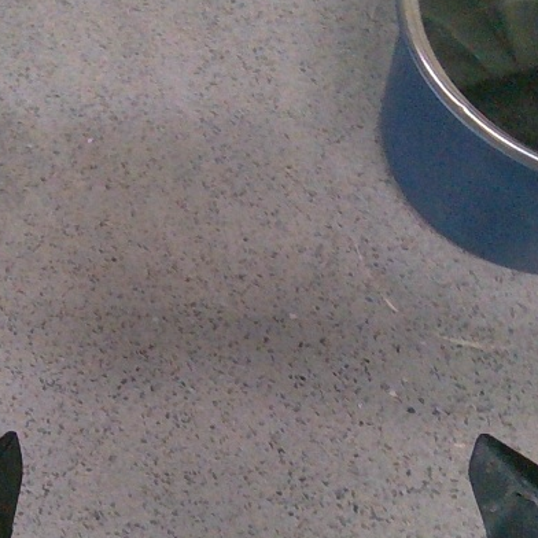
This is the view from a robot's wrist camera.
1. To slide the dark blue saucepan at (512, 146) away from the centre of the photo, which side of it should you push on, left or right? Answer in JSON.
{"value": "left"}
2. Suppose the dark blue saucepan at (512, 146) gets bumped leftward in the photo. Does that move it toward the centre? Answer in JSON.
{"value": "yes"}
3. If the dark navy pot at (524, 209) were slid sideways to the farther side edge of the photo, which edge would it reach, right or left? Answer in JSON.
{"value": "left"}
4. After a left-right mirror of this image, would the part of the dark navy pot at (524, 209) sit in the left or right half? Answer in JSON.
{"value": "left"}
